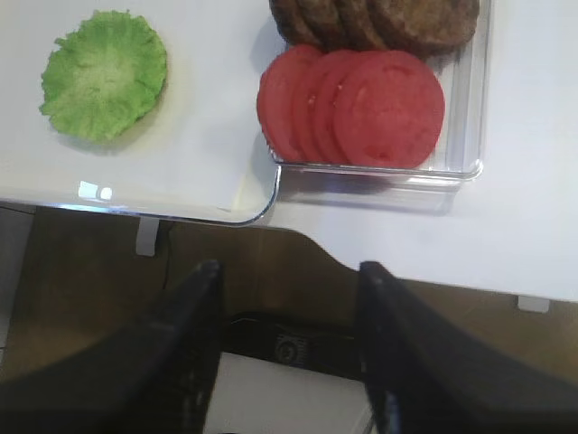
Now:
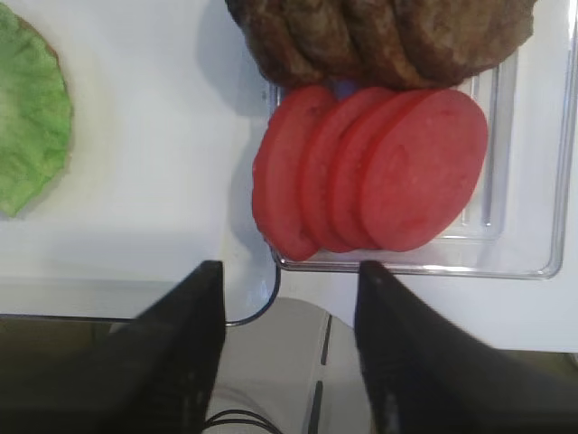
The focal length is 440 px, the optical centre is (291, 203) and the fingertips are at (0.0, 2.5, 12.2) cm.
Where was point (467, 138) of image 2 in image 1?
[423, 96]
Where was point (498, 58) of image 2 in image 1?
[447, 42]
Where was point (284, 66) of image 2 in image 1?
[292, 25]
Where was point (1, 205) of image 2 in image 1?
[106, 135]
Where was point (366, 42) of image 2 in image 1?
[347, 18]
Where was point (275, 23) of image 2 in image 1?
[289, 0]
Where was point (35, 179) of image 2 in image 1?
[131, 118]
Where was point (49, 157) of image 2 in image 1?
[144, 104]
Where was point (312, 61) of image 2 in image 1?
[313, 29]
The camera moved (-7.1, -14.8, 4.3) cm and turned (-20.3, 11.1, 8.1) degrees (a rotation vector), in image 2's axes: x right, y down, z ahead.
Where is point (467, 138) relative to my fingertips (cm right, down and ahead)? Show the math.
In image 1: (423, 96)
Lens distortion: small
Without the rotation = (423, 96) rotated by (20.3, -11.1, -8.1) degrees = (318, -100)
Shift in y = -100 − 138 = -238 px
Pixels from centre = -100 − 203 = -303 px
Depth = (focal length × move down − pixels from centre × move ahead) ÷ shift = (440 × (-14.8) − (-303) × 4.3) ÷ (-238) = (-6512 − (-1302.9)) ÷ (-238) = -5209.1 ÷ (-238) = 21.9 cm
Right of the camera = (x − centre x) × depth ÷ focal length = (467 − 291) × 21.9 ÷ 440 = 8.8 cm
Down from the camera = (y − centre y) × depth ÷ focal length = (138 − 203) × 21.9 ÷ 440 = -3.2 cm
From the fingertips = (right, down, depth) − fingertips = (8.8, -3.2, 21.9) − (0.0, 2.5, 12.2) = (8.8, -5.7, 9.7) cm
Would the fingertips close on that exact spot? no
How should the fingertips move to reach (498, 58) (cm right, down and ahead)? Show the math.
In image 1: (447, 42)
Lens distortion: small
Without the rotation = (447, 42) rotated by (20.3, -11.1, -8.1) degrees = (340, -176)
Shift in y = -176 − 58 = -234 px
Pixels from centre = -176 − 203 = -379 px
Depth = (focal length × move down − pixels from centre × move ahead) ÷ shift = (440 × (-14.8) − (-379) × 4.3) ÷ (-234) = (-6512 − (-1629.7)) ÷ (-234) = -4882.3 ÷ (-234) = 20.9 cm
Right of the camera = (x − centre x) × depth ÷ focal length = (498 − 291) × 20.9 ÷ 440 = 9.8 cm
Down from the camera = (y − centre y) × depth ÷ focal length = (58 − 203) × 20.9 ÷ 440 = -6.9 cm
From the fingertips = (right, down, depth) − fingertips = (9.8, -6.9, 20.9) − (0.0, 2.5, 12.2) = (9.8, -9.4, 8.7) cm
Would the fingertips close on that exact spot? no
